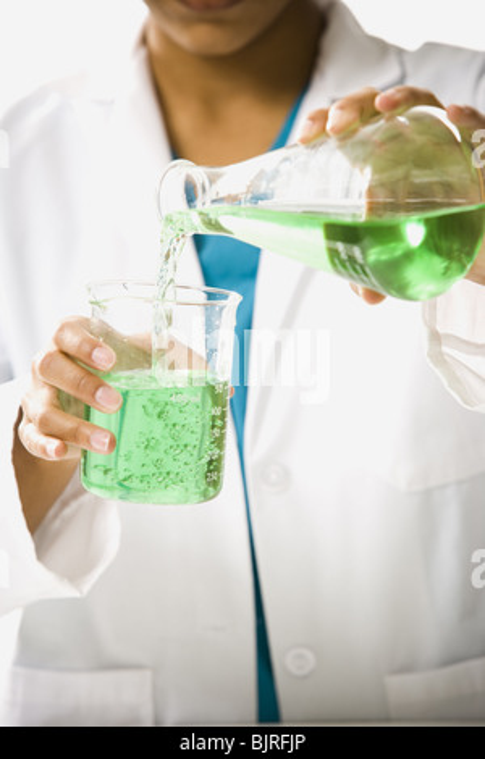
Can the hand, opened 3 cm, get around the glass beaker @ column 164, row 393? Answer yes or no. no
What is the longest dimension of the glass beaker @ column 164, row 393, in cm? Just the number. 11.0
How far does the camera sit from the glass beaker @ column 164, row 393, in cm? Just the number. 66.0
